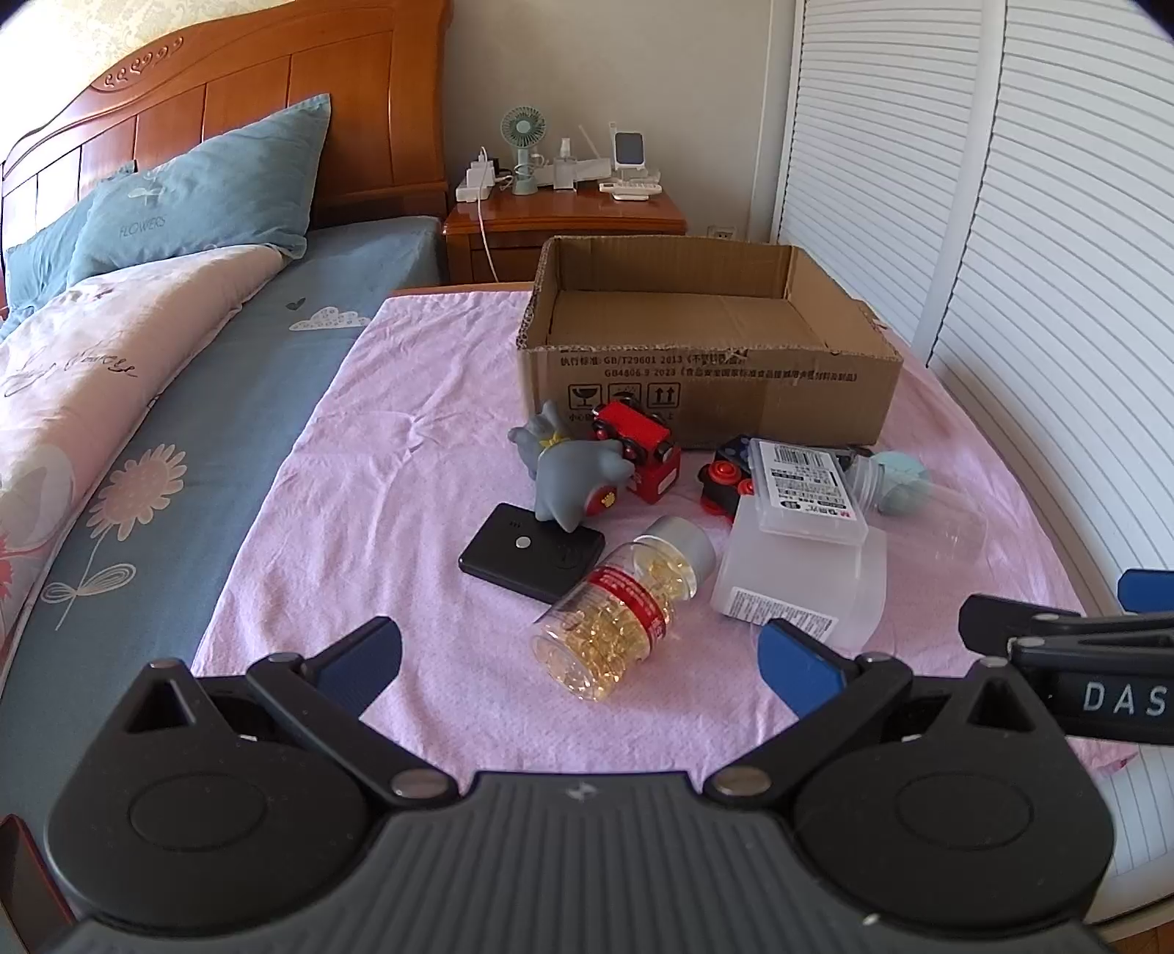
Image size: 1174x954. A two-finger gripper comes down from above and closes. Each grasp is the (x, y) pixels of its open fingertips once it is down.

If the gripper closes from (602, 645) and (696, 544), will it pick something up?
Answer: No

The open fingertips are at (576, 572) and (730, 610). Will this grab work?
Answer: Yes

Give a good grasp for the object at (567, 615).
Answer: [[551, 598], [718, 611]]

